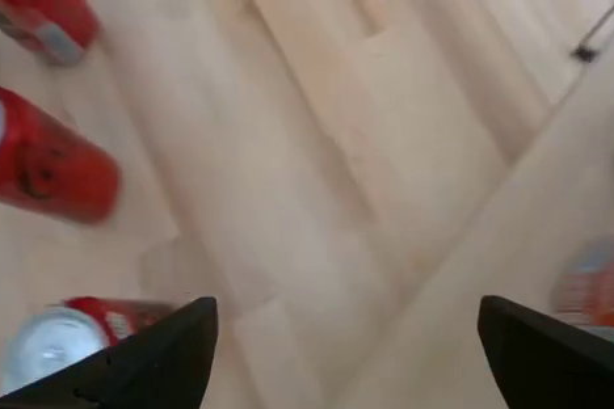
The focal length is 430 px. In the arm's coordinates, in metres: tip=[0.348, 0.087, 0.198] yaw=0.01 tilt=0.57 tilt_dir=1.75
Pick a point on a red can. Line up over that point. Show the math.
Red can: at (84, 325)
Spot straight below the gripper: (357, 320)
Offset right in the picture ≈ -0.130 m
Offset up in the picture ≈ -0.005 m
Picture right, in the arm's axes = (cos(yaw), sin(yaw)) = (cos(0.01), sin(0.01)) = (1.000, 0.010)
Picture up, in the arm's axes = (-sin(yaw), cos(yaw)) = (-0.010, 1.000)
Move = offset right × picture right + offset up × picture up = -0.130 × (1.000, 0.010) + (-0.005) × (-0.010, 1.000) = (-0.130, -0.006) m
New position = tip + move = (0.348, 0.087) + (-0.130, -0.006) = (0.218, 0.081) m
Distance to move = √((-0.130)² + (-0.006)²) = 0.130 m
Lined up before the move (within 0.02 m)? 0.130 ≥ 0.02, so no
